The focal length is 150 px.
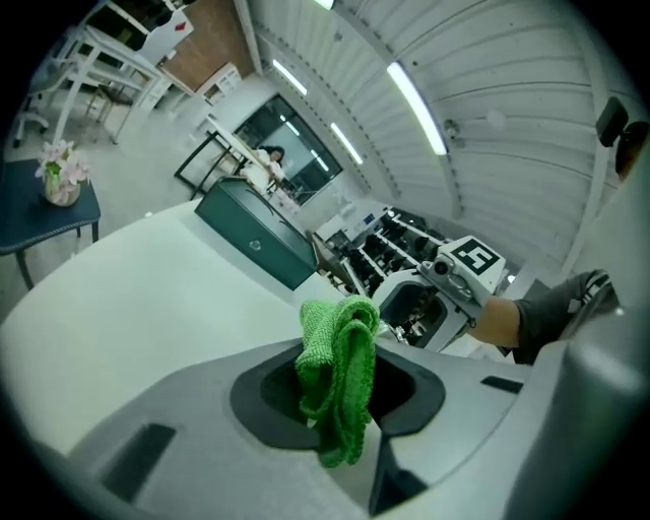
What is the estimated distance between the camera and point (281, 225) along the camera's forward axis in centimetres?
34.1

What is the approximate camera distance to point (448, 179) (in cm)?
188.8

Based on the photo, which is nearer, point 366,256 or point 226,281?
point 226,281

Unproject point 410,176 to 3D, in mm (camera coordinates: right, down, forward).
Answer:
(1707, -1827, 2885)

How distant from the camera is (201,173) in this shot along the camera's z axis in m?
1.690

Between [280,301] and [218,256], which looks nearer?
[218,256]

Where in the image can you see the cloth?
[340,371]

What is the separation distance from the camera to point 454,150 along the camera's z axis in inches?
59.69

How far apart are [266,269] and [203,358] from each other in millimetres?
192

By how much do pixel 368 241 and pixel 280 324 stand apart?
258.0 centimetres

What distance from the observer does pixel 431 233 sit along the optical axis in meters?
2.057

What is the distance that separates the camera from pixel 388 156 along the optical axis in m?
3.011

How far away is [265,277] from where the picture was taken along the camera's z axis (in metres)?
0.272

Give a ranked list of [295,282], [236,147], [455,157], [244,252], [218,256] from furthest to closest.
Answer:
1. [455,157]
2. [236,147]
3. [295,282]
4. [244,252]
5. [218,256]

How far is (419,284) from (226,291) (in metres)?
0.256

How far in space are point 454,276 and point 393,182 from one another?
441.2cm

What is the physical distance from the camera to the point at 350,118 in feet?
8.997

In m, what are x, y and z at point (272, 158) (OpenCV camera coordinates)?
(-0.985, -1.686, 2.193)
